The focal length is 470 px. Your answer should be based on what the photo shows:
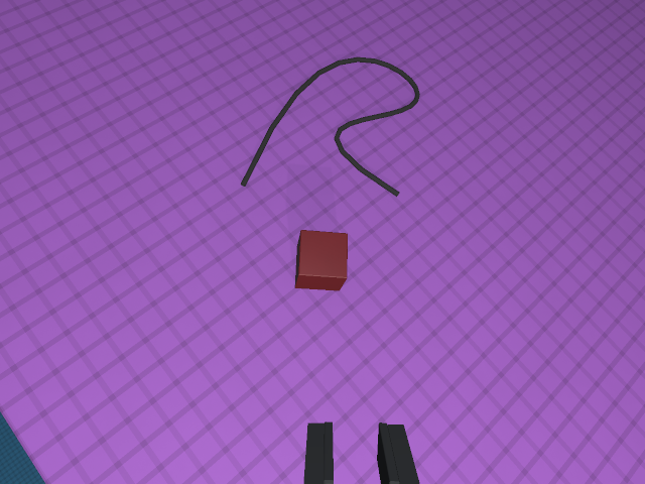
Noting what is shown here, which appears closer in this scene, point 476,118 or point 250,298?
point 250,298

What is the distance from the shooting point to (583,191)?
45.6 cm

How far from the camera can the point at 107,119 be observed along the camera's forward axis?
0.414 metres

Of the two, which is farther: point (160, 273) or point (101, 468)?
point (160, 273)

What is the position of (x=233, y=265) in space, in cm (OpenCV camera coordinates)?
(-7.3, 1.9, 38.0)

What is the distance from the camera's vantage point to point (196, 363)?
349 millimetres

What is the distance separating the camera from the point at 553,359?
1.272 ft

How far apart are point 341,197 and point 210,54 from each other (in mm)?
194

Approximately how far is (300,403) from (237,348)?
0.064m

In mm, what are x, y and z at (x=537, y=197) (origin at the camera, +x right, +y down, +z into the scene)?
(207, -43, 446)

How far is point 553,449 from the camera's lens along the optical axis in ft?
1.183

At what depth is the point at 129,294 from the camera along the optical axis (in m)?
0.361

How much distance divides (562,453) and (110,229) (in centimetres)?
39.9

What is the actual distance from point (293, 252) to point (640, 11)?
0.539 meters

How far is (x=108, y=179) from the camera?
15.48 inches

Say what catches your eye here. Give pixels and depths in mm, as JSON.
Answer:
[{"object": "cube", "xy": [321, 260], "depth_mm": 353}]

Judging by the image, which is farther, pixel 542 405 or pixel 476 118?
pixel 476 118

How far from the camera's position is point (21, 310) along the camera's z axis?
346mm
